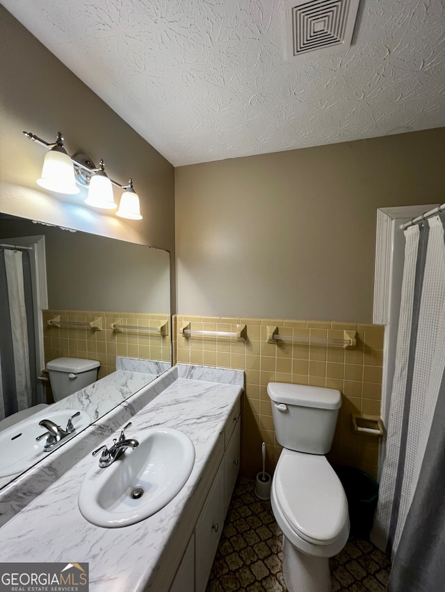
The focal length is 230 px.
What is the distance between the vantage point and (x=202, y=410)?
1.32 metres

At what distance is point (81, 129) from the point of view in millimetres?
1023

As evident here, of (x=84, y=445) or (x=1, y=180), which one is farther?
(x=84, y=445)

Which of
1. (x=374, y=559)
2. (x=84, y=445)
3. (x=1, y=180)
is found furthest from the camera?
(x=374, y=559)

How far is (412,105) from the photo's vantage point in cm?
114

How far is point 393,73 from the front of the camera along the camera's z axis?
970mm

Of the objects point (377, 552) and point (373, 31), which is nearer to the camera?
point (373, 31)

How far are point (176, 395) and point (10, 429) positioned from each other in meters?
0.84

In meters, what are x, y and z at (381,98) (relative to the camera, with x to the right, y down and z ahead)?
(0.77, -0.96, 1.10)

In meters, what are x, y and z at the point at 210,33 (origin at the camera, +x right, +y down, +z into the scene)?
(-0.04, -0.96, 0.83)

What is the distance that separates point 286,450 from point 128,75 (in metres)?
2.16

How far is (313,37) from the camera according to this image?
827 mm

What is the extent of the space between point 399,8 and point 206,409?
183 centimetres

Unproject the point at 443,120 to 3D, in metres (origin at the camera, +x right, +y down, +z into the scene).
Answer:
(1.21, -0.96, 1.25)

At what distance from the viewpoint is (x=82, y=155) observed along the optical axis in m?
1.02

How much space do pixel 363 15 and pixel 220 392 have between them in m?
1.85

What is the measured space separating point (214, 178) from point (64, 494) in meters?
1.86

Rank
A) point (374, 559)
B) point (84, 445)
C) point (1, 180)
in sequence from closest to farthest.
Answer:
point (1, 180)
point (84, 445)
point (374, 559)

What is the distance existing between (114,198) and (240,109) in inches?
32.1

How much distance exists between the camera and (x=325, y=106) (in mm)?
1159

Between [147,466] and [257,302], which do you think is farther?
[257,302]

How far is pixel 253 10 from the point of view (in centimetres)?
76

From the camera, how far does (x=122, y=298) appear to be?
1.38 m
